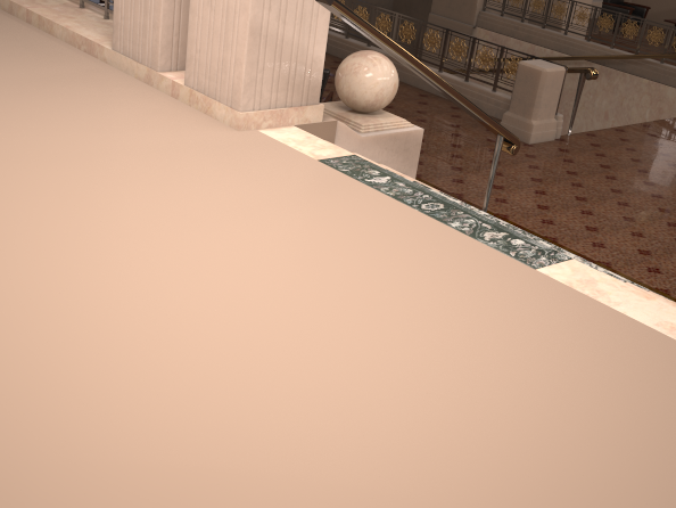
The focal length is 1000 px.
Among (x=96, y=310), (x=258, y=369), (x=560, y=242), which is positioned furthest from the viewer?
(x=560, y=242)

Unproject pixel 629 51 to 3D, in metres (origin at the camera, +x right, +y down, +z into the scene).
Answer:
(4.82, -3.33, 16.94)

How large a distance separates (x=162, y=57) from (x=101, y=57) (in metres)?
0.86

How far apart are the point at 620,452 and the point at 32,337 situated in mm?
2316

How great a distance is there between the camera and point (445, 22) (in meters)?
17.7

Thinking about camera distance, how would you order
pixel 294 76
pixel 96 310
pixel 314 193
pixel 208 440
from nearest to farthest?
1. pixel 208 440
2. pixel 96 310
3. pixel 314 193
4. pixel 294 76

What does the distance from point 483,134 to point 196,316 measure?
290 inches

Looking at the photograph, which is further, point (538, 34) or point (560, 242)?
point (538, 34)

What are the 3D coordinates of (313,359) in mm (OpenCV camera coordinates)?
(-101, 431, 4085)

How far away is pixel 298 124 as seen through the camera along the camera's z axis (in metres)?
7.14

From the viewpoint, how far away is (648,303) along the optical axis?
16.6 feet

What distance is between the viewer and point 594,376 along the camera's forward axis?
168 inches

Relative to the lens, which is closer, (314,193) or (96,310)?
(96,310)

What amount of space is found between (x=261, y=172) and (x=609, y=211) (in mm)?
4368

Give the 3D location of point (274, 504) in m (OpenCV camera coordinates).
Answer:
(-0.20, 0.80, 3.19)

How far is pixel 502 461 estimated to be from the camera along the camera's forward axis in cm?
359

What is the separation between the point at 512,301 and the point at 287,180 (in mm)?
1766

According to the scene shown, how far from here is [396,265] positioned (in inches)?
200

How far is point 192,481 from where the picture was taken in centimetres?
324

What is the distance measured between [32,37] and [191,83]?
214cm

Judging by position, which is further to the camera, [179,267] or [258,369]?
[179,267]

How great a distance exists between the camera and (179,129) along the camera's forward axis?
6.69 metres

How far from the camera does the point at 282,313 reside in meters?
4.42
